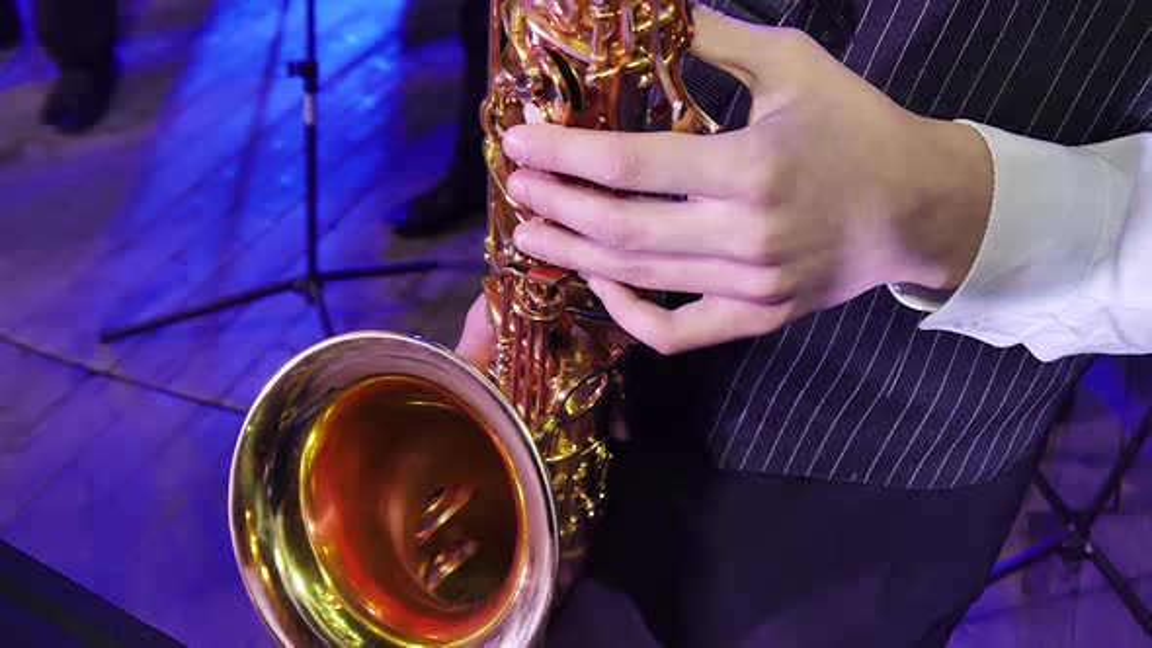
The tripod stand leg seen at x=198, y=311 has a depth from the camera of 2.71 m.
